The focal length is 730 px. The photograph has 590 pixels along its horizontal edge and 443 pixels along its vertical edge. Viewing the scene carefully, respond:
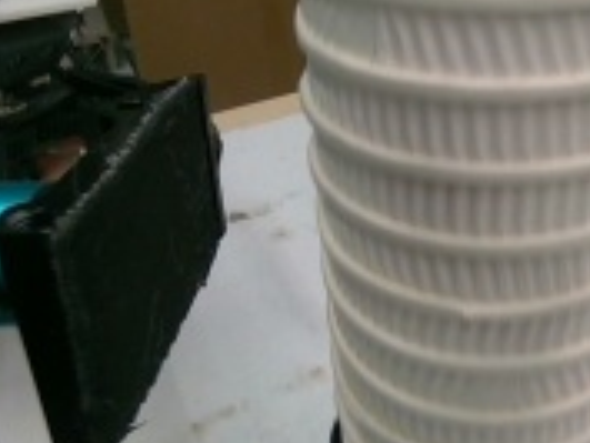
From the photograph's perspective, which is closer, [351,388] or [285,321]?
[351,388]

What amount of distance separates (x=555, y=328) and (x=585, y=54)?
0.06 meters

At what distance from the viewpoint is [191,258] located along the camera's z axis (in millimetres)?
102

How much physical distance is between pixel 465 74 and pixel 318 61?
0.03 meters

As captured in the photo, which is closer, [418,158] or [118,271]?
[118,271]

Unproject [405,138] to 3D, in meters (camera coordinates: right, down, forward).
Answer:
(0.018, -0.014, 0.119)

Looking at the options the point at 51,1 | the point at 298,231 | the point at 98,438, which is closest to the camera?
the point at 98,438

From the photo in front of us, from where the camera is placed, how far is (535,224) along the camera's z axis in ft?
0.39

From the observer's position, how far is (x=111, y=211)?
3.20 inches

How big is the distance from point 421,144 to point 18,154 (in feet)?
0.95

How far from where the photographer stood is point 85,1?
0.36 meters

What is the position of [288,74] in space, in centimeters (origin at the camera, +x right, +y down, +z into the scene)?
(-1.4, -44.2, 219.5)

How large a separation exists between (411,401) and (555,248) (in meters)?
0.05

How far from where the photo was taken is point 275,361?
0.43 metres

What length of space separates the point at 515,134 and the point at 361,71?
2.7 cm

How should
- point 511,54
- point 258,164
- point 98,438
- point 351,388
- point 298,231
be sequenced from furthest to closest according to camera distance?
point 258,164 > point 298,231 > point 351,388 > point 511,54 > point 98,438

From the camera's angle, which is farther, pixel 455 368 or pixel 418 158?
pixel 455 368

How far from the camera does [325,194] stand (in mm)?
146

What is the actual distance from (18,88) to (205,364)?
7.10 inches

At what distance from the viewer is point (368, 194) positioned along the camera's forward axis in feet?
0.43

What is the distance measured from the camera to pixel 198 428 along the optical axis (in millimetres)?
404

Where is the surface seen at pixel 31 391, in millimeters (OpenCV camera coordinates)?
(-141, 92, 445)

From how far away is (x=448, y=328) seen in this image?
138 millimetres
